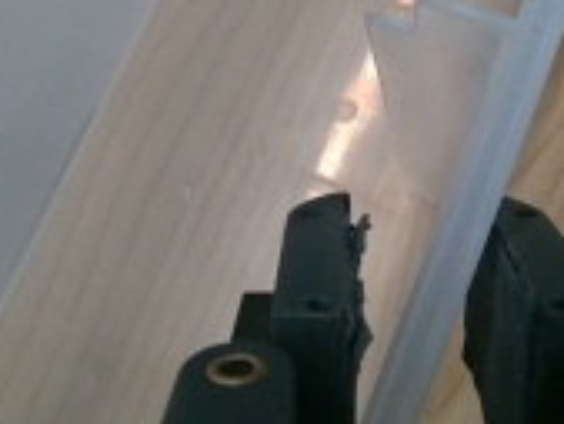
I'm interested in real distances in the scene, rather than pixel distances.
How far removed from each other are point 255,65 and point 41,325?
8.8cm

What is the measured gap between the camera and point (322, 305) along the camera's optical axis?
81 millimetres

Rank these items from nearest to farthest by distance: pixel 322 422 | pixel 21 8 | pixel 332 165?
1. pixel 322 422
2. pixel 332 165
3. pixel 21 8

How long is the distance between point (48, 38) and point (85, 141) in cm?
3.5

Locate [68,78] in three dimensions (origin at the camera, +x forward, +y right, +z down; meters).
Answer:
(0.208, -0.059, -0.037)

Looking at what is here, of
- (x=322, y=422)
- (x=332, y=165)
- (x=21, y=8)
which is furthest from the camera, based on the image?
(x=21, y=8)

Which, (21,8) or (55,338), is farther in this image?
(21,8)

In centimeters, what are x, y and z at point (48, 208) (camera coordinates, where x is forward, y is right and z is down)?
(20.1, -6.2, -0.1)

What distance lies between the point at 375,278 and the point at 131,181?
0.070m

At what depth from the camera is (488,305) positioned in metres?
0.089

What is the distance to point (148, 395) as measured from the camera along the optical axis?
18.2 cm

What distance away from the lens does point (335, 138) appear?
186 mm

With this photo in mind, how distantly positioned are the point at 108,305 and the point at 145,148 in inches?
1.67

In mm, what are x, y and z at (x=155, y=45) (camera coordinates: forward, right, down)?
(204, -35, -46)

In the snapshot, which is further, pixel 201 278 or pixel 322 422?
pixel 201 278

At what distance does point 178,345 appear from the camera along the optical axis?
0.602 ft

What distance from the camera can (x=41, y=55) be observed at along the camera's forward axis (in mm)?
212

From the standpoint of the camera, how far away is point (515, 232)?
0.090 meters

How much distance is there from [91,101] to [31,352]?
69 millimetres

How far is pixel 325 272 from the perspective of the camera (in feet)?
0.283

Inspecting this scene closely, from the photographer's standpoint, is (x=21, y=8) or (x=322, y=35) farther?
(x=21, y=8)

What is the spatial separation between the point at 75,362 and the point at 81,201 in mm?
42

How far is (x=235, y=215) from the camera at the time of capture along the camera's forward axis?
0.615ft
